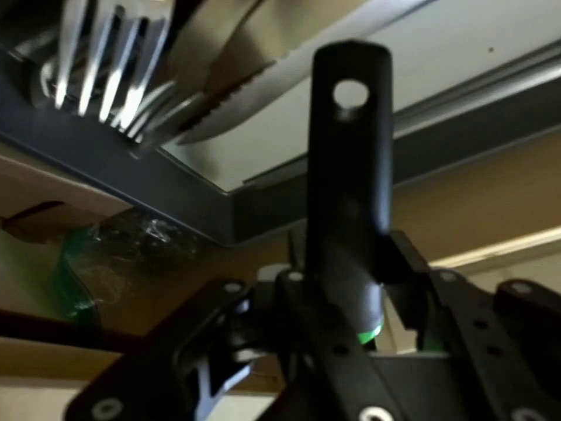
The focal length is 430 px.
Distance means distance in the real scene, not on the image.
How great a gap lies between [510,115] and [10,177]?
283 millimetres

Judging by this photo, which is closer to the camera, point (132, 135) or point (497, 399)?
point (497, 399)

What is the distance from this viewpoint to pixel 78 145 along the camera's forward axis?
0.222m

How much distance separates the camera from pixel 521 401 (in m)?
0.074

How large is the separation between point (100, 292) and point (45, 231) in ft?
0.199

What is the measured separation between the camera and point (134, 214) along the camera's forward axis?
28.3 cm

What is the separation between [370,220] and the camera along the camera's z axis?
140mm

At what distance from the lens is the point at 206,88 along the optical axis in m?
0.217

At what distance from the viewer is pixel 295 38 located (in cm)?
19.6

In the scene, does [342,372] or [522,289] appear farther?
[522,289]

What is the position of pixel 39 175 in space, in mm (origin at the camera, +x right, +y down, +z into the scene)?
(-120, -18, 209)

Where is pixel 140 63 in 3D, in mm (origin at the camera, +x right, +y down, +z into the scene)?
(-65, -69, 198)

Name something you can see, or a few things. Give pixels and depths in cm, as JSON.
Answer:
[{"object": "fork", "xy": [117, 75], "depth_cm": 19.6}]

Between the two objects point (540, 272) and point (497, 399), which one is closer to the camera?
point (497, 399)

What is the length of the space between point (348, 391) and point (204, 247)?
0.285m

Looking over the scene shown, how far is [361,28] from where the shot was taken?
19.9cm

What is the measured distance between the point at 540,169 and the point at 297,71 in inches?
6.58

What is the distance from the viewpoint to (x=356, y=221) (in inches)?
5.51
